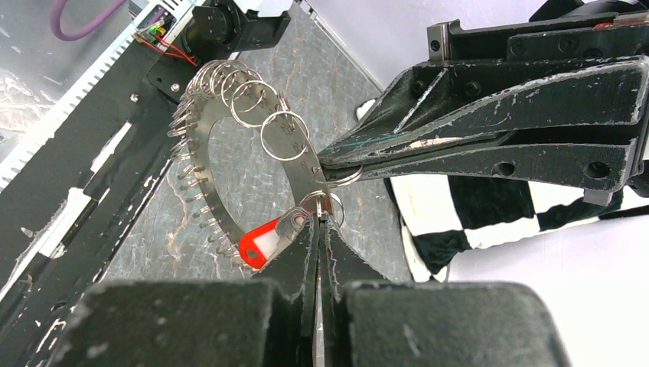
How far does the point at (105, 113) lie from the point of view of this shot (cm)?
38.1 cm
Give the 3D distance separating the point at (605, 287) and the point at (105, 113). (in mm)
895 mm
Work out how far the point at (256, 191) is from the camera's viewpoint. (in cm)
50.4 cm
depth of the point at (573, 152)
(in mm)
130 mm
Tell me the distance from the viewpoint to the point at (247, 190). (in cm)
49.3 cm
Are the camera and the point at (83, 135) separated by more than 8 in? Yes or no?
Yes
